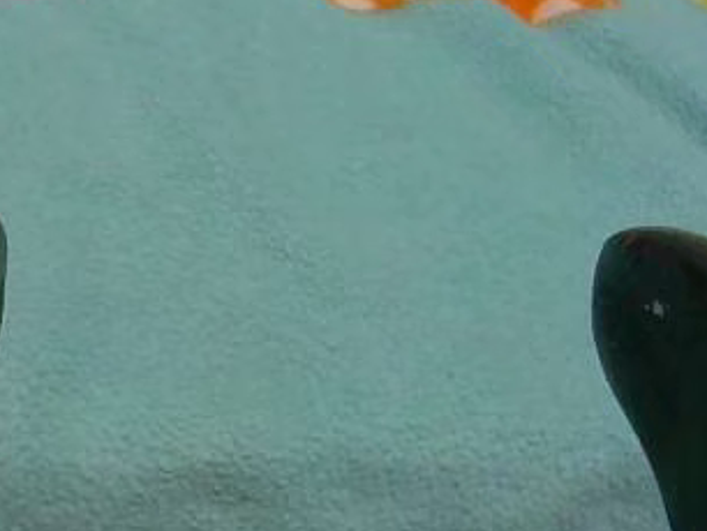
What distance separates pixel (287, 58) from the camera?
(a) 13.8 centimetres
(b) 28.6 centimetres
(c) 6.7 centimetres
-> b
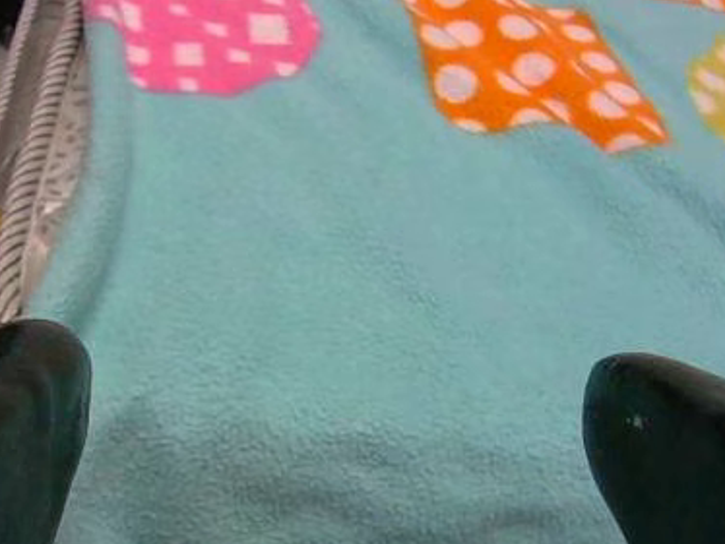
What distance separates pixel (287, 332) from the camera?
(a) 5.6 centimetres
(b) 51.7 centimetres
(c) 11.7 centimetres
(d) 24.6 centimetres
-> d
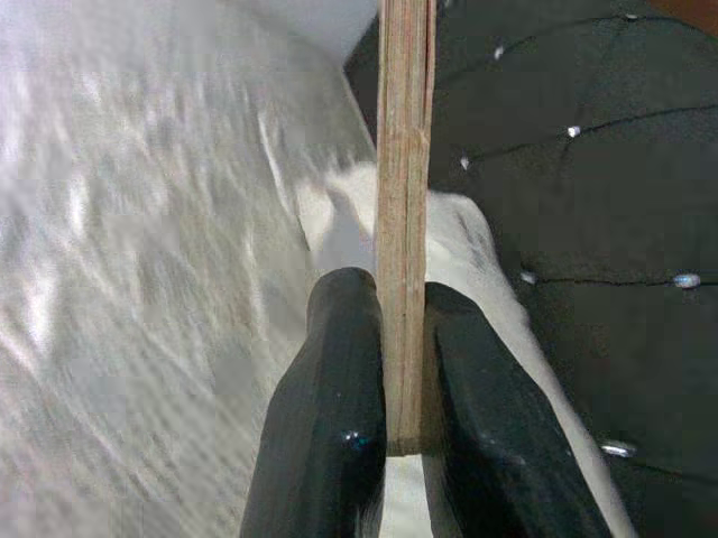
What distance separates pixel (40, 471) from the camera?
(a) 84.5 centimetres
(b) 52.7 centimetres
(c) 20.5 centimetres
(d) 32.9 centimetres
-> d
